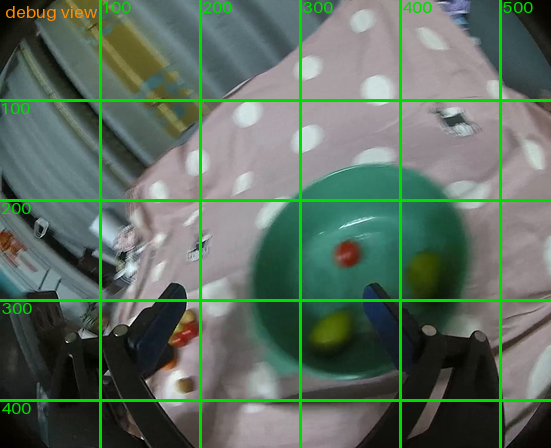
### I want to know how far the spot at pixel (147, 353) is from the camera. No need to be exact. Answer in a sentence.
The spot at pixel (147, 353) appears at a camera distance of 0.06 m.

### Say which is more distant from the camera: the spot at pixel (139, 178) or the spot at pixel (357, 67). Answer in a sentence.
Out of the spot at pixel (139, 178) and the spot at pixel (357, 67), the one further from the camera is the spot at pixel (139, 178).

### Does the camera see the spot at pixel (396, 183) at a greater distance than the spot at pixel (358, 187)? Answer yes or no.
no

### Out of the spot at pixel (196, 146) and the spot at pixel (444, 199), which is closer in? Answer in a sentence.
Measured from the camera, the closer of the spot at pixel (196, 146) and the spot at pixel (444, 199) is the spot at pixel (444, 199).

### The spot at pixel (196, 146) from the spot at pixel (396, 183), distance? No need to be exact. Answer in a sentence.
Measured in 3D, the distance from the spot at pixel (196, 146) to the spot at pixel (396, 183) is 0.52 m.

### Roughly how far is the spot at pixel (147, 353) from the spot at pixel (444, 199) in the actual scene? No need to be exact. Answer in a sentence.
Measured in 3D, the distance from the spot at pixel (147, 353) to the spot at pixel (444, 199) is 0.22 m.

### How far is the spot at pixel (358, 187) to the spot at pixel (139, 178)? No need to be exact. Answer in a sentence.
Going straight from the spot at pixel (358, 187) to the spot at pixel (139, 178) covers 0.70 m.

